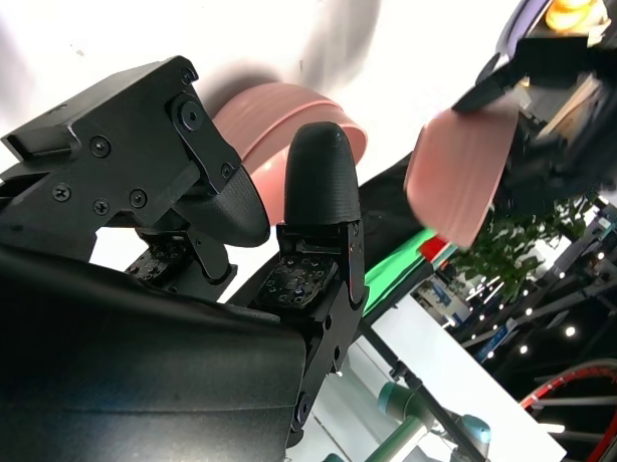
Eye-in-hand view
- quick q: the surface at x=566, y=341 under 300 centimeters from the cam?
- No
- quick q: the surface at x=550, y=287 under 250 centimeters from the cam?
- No
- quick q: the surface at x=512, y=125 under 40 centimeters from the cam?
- Yes
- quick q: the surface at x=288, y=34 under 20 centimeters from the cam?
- No
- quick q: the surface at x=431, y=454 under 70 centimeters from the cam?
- No
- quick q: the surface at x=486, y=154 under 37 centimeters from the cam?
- Yes
